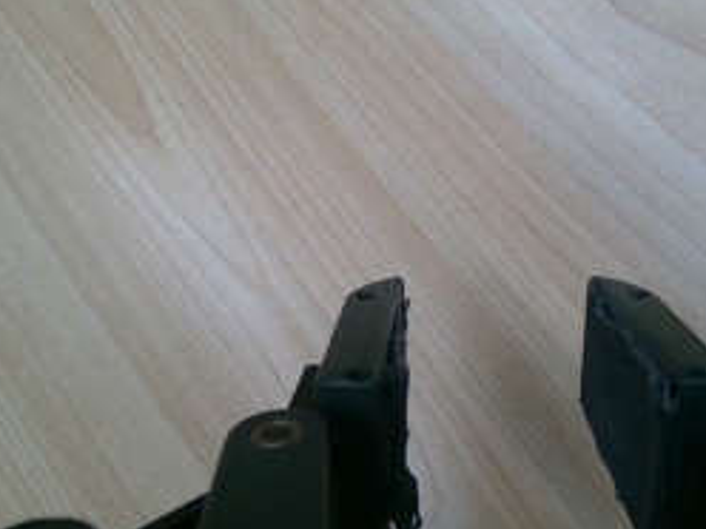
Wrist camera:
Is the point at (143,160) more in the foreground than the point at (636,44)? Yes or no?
no
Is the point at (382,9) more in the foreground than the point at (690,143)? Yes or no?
no
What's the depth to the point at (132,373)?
Maybe 16.0 cm.
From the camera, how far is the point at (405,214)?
14.7 cm.
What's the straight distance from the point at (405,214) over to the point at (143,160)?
The distance is about 7.1 cm.
